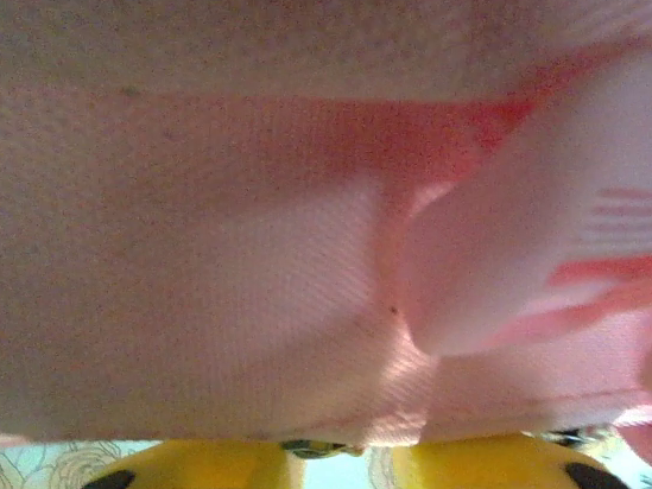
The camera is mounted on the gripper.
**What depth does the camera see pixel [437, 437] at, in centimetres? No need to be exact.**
7 centimetres

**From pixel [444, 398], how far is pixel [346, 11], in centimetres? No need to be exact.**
6 centimetres

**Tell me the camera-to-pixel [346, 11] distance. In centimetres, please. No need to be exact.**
5 centimetres

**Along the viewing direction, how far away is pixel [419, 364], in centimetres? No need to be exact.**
7 centimetres

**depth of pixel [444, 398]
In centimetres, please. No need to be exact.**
7 centimetres

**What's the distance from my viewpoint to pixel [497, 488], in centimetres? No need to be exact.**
6 centimetres

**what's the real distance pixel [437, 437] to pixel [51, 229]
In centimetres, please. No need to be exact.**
6 centimetres

